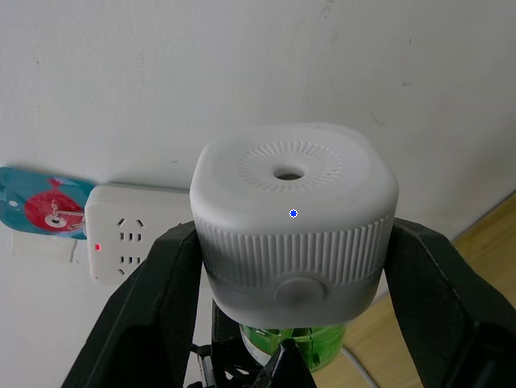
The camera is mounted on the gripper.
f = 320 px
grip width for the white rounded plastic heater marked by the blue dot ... 50 millimetres
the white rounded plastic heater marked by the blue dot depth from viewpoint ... 72 millimetres
